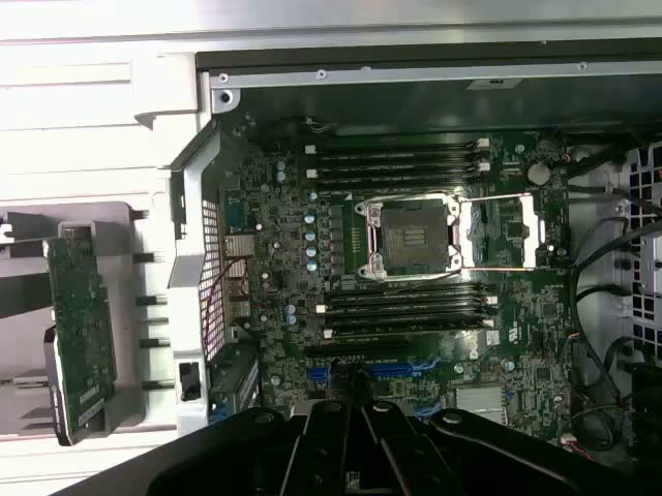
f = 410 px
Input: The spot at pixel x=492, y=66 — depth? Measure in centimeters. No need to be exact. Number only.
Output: 21
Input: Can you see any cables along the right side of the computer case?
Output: Yes, black cables
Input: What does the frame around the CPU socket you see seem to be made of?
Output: Metal
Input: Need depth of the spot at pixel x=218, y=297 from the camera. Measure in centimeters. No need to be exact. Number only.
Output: 31
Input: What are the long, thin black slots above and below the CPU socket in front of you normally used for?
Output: Holding memory (RAM) modules
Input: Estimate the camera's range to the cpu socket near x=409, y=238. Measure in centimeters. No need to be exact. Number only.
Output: 36
